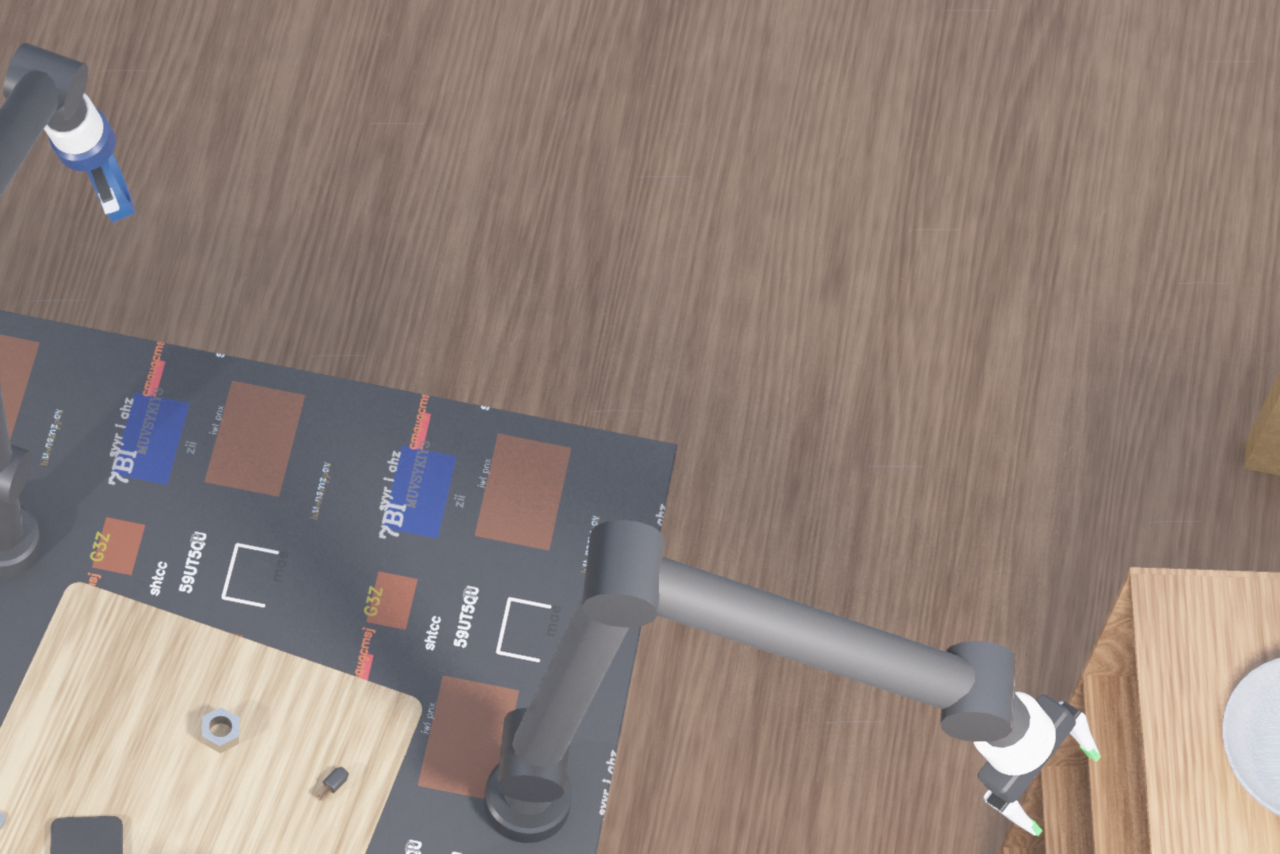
> does the plug @ (332, 783) sit further than 2.5 m away from the lens
True or false?
true
> In this image, which is closer: pixel (142, 661) or pixel (312, 307)?
pixel (142, 661)
> Looking at this photo, what's the depth of the nut @ (220, 719) in m?
3.76
> Please tell me the depth of pixel (318, 789) as seen from the camera. Give it in m.
3.73
> For this image, determine the depth of pixel (758, 439). Give it in m.
4.92
> Pixel (90, 825) closer than 2 m to the lens? True or false?
false
> If I drew a straight line from pixel (824, 263) to the nut @ (220, 719), how long would it be in m?
1.58
> Estimate the true distance between pixel (142, 661) and the plug @ (332, 783). Give it in m.
0.25
